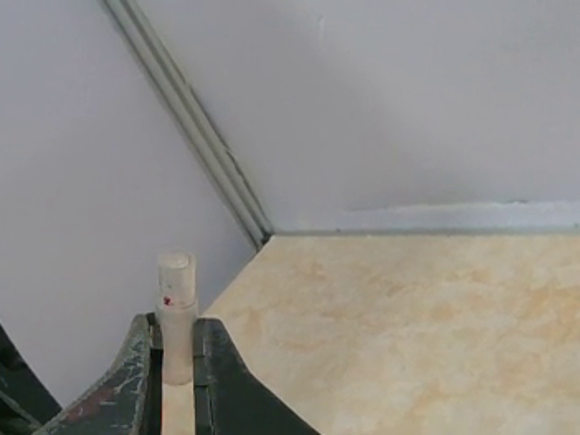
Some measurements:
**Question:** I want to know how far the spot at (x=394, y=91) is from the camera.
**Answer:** The depth is 71.4 centimetres.

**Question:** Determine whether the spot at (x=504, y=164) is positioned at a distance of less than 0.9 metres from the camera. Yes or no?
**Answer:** yes

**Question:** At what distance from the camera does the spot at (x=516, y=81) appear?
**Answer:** Around 62.8 centimetres.

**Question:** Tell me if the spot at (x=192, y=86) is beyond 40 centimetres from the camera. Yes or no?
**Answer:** yes

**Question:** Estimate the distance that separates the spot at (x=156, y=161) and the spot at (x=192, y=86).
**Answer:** 11.5 centimetres

